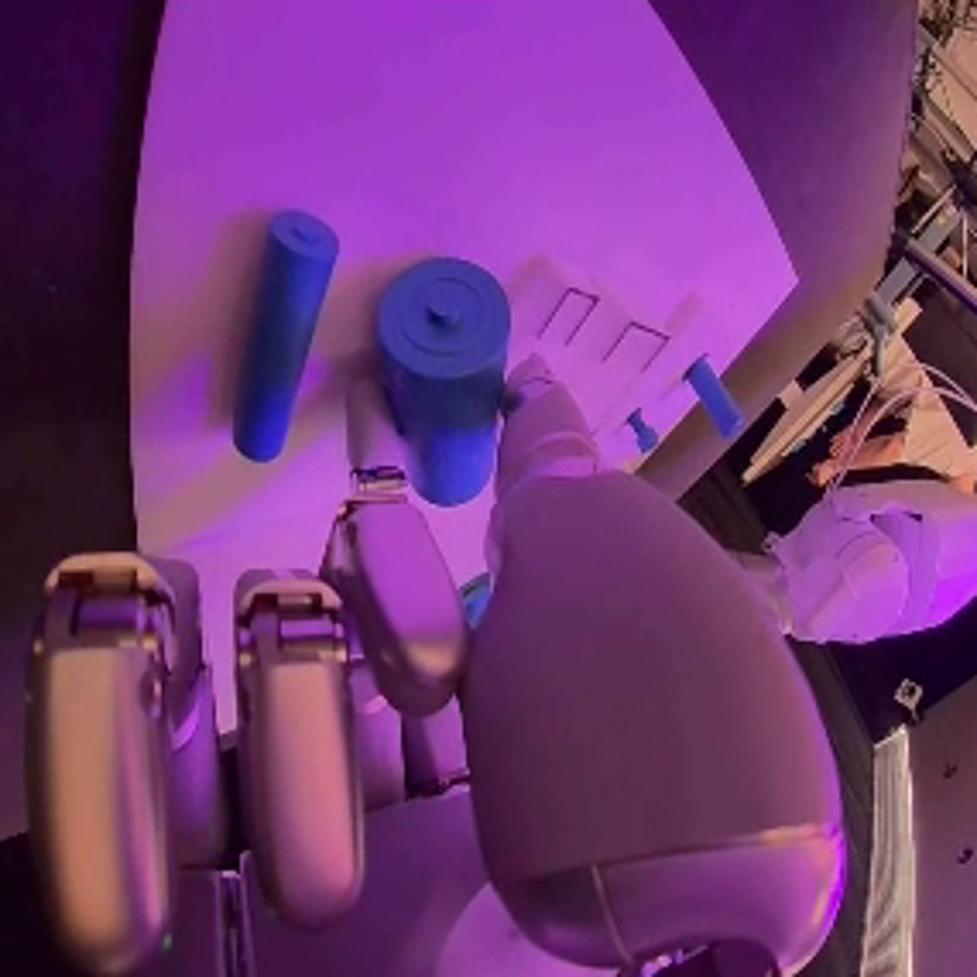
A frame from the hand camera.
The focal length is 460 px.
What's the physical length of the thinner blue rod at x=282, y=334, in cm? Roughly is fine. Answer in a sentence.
The estimate for the length of the thinner blue rod at x=282, y=334 is 5 centimetres.
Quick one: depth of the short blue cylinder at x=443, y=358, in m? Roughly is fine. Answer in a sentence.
Along the camera's viewing axis, the short blue cylinder at x=443, y=358 is 0.10 metres out.
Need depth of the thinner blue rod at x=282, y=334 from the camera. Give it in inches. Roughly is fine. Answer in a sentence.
In camera coordinates, the thinner blue rod at x=282, y=334 has a depth of 3 inches.
